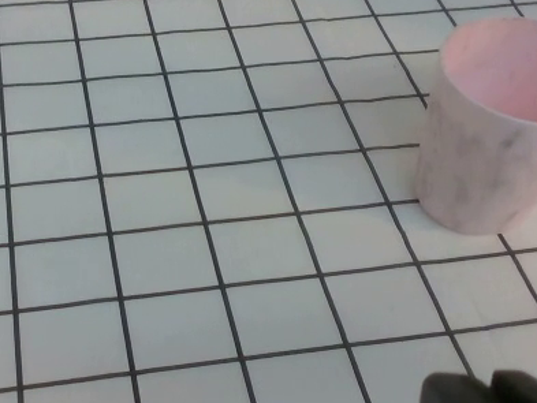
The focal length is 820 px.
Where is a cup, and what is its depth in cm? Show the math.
Pixel: (484, 153)
Endpoints: (487, 233), (535, 21)
Span in the image = √((535 - 487)² + (233 - 21)²) = 217 px
Actual span ≈ 10.7 cm
Depth = focal length × actual span / span in the image = 820 × 10.7 / 217 = 40.4 cm
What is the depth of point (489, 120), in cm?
36.4
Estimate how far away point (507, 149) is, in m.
0.371
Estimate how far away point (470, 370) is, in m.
0.378
